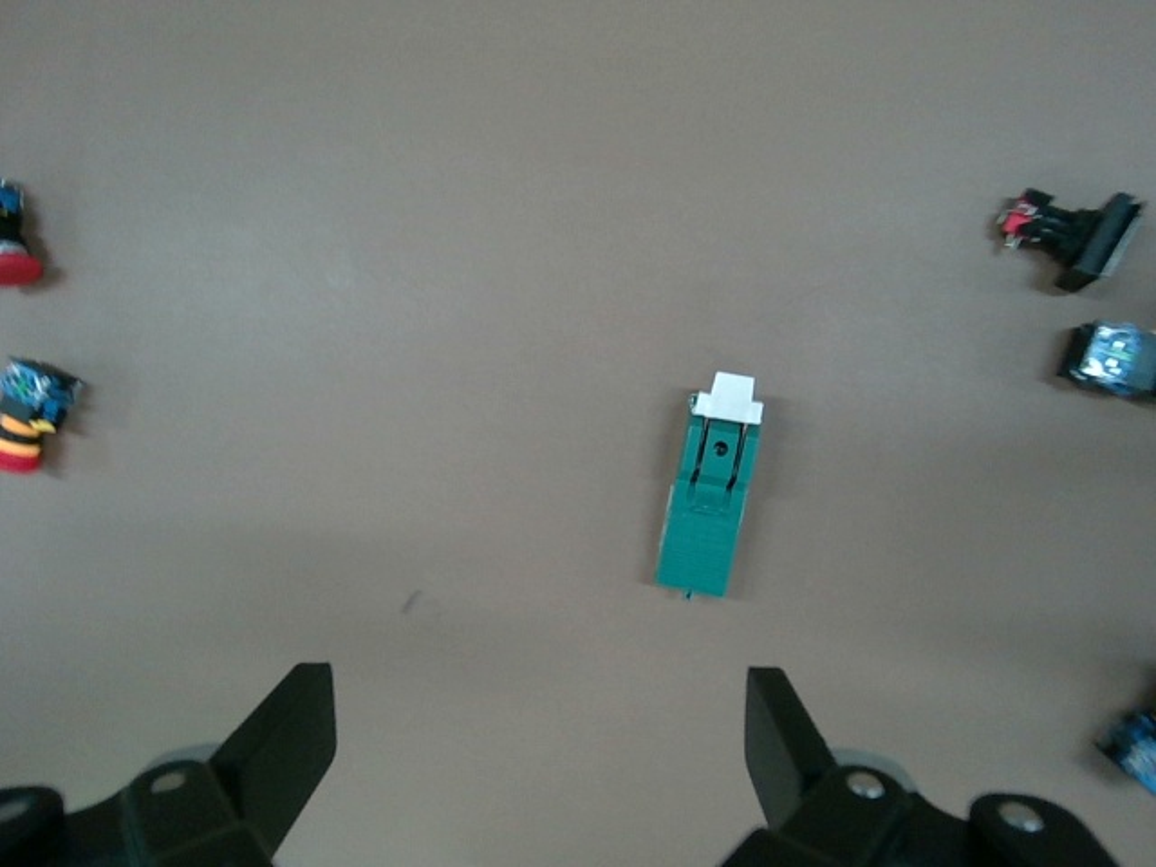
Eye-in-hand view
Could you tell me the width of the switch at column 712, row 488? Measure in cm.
4.4cm
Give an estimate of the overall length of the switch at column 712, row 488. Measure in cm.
13.6cm
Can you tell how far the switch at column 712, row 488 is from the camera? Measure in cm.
41.8cm
